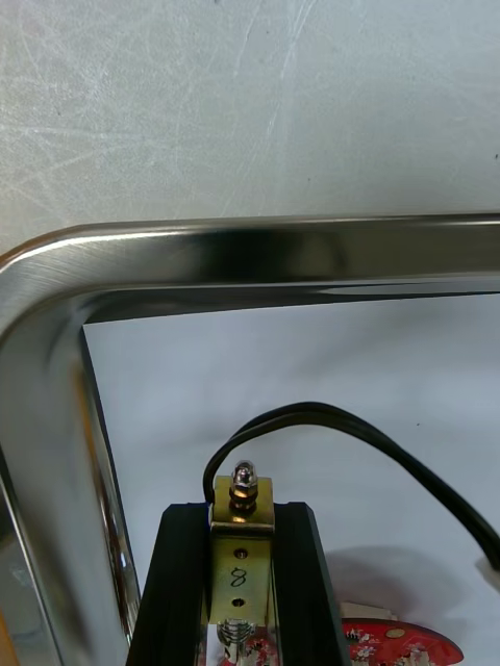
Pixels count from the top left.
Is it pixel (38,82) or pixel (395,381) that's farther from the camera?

Pixel (395,381).

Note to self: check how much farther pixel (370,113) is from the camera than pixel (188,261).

22 mm.

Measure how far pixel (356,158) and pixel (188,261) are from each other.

53 mm.

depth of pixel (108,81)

88 mm.

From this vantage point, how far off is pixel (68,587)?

106 mm.

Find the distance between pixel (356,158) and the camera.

96 mm.

